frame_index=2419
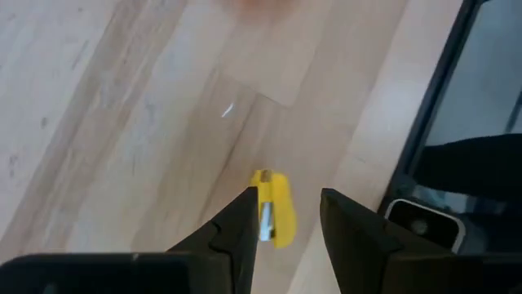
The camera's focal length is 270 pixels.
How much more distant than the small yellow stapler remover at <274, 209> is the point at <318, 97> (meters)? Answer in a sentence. That's about 0.033 m.
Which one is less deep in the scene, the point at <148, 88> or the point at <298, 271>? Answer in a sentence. The point at <148, 88> is in front.
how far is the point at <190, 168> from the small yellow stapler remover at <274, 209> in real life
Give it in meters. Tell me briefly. Roughly 0.046 m.
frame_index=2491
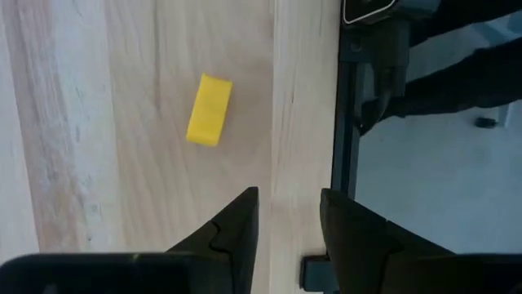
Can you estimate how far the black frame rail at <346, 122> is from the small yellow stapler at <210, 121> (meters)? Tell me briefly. Estimated: 0.095 m.
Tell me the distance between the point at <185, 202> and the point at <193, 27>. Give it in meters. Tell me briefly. Just about 0.105 m.
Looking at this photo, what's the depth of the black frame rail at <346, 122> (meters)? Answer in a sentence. It's about 0.181 m away.
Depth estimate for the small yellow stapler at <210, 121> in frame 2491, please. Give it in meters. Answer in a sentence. It's roughly 0.141 m from the lens.
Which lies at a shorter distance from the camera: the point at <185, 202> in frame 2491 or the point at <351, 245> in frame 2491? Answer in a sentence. The nearer one is the point at <351, 245> in frame 2491.
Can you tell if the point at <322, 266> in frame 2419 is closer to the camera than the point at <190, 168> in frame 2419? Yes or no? no
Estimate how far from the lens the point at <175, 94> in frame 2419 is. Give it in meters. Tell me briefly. Maybe 0.124 m.
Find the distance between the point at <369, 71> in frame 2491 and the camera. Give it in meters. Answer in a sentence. The camera is 0.174 m from the point at <369, 71> in frame 2491.
